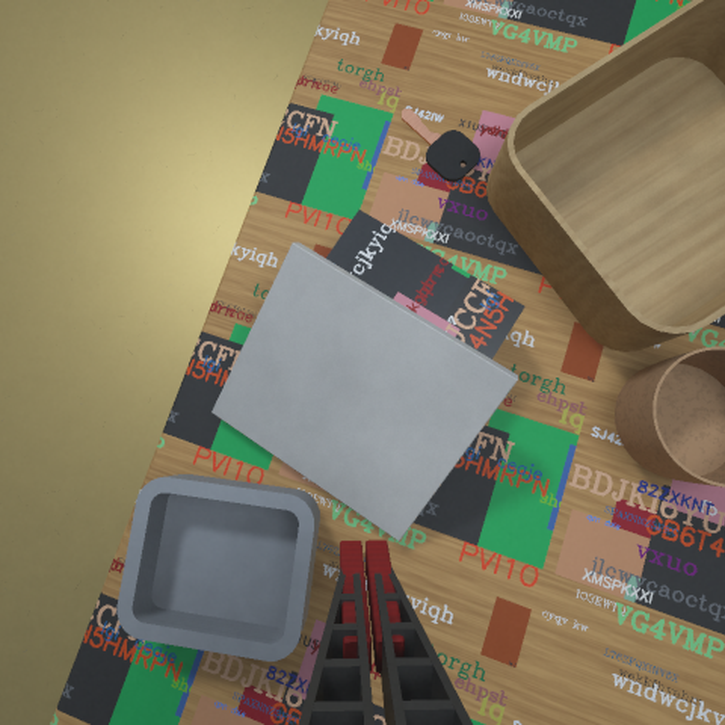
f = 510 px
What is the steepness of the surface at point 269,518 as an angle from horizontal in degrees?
0°.
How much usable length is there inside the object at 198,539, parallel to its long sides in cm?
7.4cm.
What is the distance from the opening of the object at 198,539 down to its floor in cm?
2.2cm.
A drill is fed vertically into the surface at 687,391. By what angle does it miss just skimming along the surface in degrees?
90°.
